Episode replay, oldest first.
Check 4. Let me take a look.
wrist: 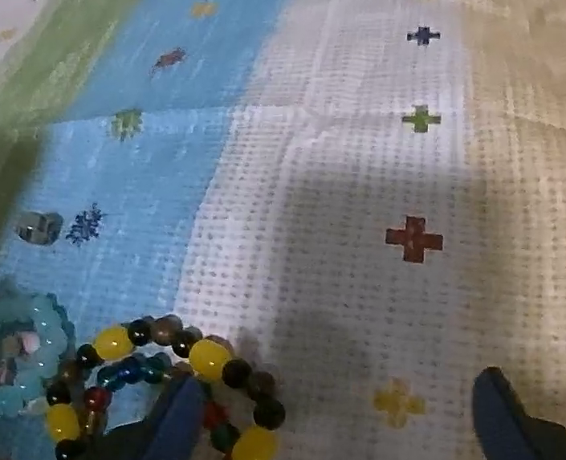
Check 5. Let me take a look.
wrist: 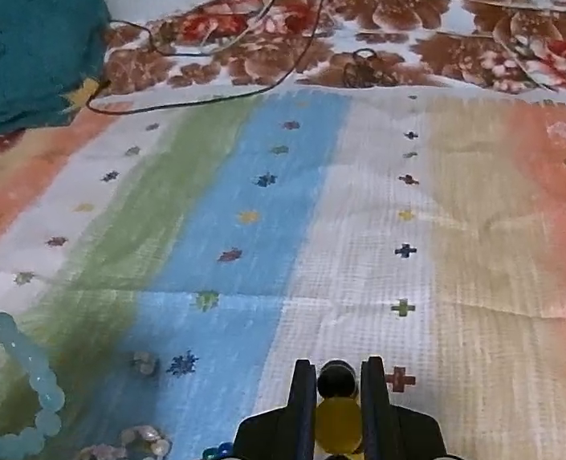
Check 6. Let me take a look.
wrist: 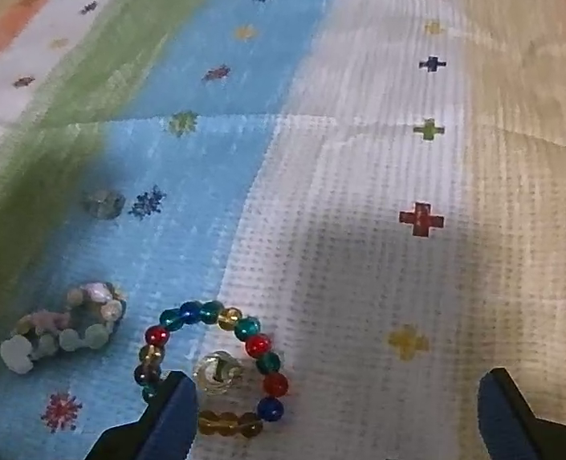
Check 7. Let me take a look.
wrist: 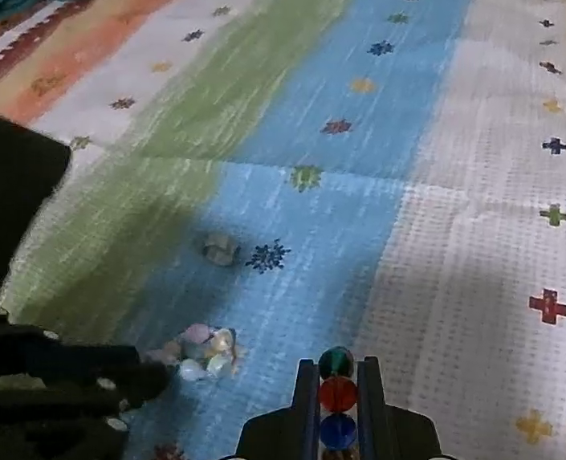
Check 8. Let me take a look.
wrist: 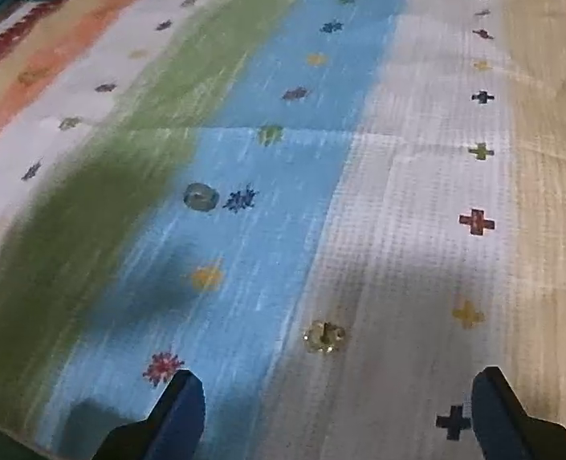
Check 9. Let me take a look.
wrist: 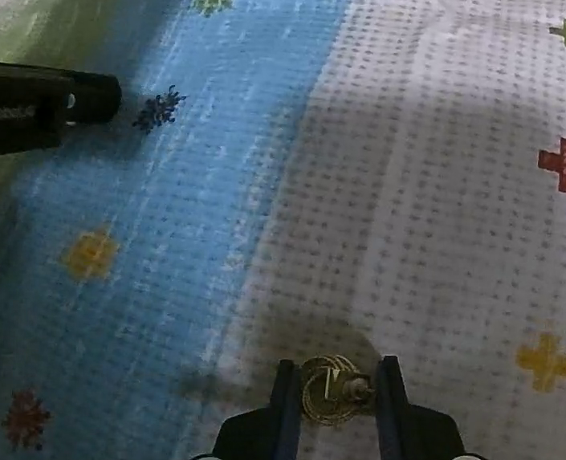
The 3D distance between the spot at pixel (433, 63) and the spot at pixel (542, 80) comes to 3.7 cm.
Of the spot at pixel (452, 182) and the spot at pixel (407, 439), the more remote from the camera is the spot at pixel (452, 182).
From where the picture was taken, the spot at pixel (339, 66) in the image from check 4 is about 23.0 cm away.
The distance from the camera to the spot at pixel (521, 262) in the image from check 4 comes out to 15.8 cm.
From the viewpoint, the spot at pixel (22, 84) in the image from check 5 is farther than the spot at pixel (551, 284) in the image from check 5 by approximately 44.6 cm.
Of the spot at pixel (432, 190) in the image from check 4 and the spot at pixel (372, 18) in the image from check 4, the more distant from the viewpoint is the spot at pixel (372, 18) in the image from check 4.
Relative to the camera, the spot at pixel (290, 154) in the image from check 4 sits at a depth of 20.4 cm.
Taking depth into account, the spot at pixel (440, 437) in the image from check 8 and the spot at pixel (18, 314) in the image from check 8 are 24.7 cm apart.
